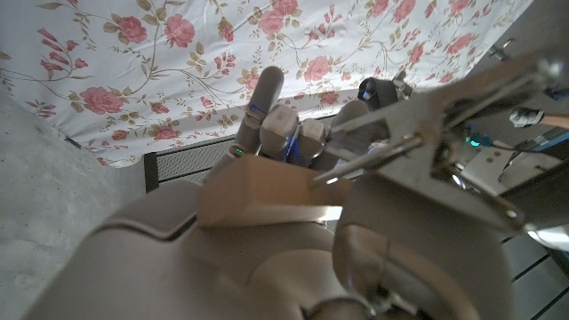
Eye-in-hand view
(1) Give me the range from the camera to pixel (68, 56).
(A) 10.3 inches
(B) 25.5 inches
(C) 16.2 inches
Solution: C
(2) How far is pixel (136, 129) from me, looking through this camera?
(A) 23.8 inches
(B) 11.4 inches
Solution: A
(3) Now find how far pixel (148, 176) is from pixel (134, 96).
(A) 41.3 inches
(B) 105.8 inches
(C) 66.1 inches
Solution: A
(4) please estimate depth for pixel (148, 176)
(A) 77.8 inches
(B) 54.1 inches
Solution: B
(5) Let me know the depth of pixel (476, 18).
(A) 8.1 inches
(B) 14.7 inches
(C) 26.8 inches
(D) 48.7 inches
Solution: C
